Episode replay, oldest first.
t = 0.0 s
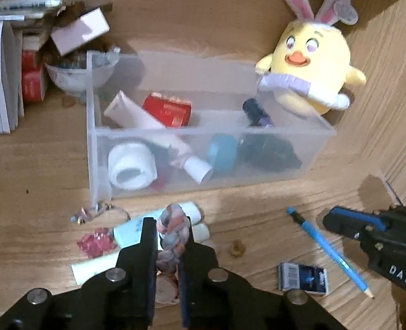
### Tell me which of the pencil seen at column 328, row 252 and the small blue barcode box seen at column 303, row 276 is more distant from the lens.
pencil

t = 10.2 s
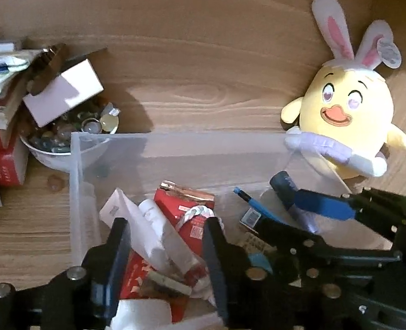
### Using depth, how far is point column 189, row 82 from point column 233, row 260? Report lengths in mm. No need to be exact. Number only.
280

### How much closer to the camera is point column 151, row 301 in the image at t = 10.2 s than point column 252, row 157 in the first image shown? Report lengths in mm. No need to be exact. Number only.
94

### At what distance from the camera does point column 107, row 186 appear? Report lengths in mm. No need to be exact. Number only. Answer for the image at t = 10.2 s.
239

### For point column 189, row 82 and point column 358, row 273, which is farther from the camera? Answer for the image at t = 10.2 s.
point column 189, row 82

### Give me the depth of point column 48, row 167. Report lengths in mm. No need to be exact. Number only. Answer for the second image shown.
230

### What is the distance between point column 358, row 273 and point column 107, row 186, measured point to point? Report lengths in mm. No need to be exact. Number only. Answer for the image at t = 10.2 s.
224

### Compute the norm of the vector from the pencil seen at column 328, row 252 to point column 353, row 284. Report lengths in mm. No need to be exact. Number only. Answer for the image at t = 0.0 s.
46

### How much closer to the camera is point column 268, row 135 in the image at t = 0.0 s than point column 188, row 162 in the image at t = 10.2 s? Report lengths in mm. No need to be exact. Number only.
34

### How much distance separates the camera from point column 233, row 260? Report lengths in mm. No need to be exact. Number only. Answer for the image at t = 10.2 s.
92

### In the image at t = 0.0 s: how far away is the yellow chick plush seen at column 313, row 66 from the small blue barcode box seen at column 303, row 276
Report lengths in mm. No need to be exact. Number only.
324

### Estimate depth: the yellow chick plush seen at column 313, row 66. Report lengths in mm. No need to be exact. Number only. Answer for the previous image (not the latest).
370

